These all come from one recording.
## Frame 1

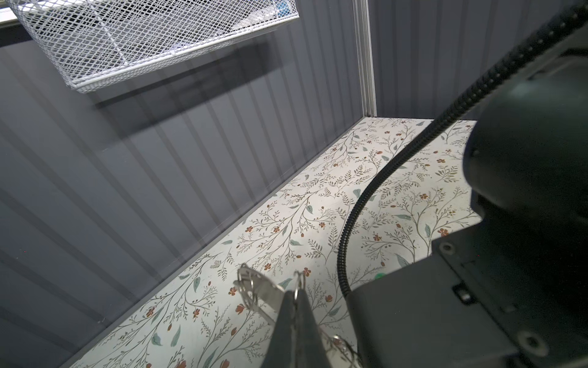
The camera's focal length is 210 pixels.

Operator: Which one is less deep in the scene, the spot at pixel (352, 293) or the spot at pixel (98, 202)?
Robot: the spot at pixel (352, 293)
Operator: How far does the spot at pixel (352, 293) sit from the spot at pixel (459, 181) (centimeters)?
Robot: 45.5 cm
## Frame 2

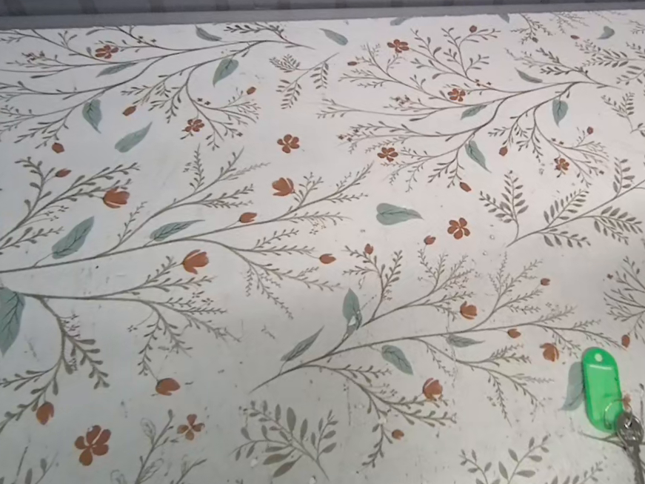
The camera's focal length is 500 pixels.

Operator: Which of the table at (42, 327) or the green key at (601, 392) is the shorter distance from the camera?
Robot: the green key
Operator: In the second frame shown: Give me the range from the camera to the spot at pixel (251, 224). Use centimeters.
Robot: 35.5 cm
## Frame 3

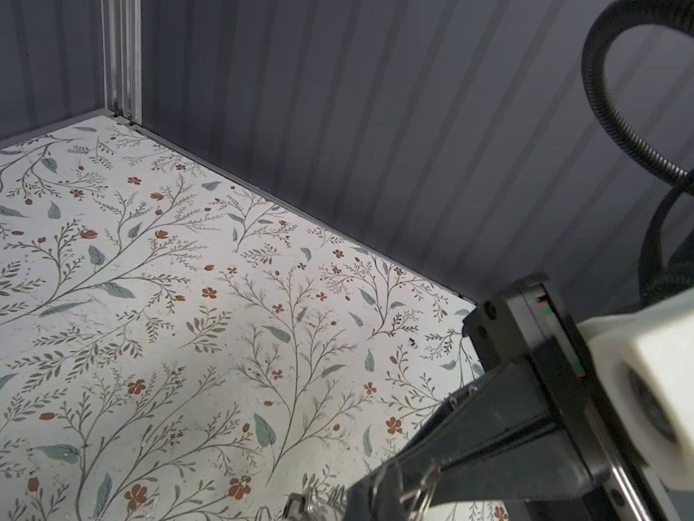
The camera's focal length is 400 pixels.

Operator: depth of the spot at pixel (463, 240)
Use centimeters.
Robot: 65.1 cm
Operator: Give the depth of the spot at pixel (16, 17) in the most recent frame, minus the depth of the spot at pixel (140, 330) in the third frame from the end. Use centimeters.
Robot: 15.3 cm
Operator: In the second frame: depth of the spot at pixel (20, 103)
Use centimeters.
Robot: 43.0 cm
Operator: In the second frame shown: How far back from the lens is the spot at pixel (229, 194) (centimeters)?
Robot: 37.0 cm
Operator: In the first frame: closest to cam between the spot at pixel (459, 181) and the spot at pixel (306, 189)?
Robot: the spot at pixel (459, 181)
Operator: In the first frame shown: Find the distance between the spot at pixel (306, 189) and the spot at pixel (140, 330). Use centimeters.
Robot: 43.5 cm
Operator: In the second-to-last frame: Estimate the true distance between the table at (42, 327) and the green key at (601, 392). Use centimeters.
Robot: 32.2 cm
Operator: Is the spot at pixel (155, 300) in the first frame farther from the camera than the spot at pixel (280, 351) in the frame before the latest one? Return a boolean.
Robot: true
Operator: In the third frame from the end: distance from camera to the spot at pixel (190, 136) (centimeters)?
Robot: 45.4 cm
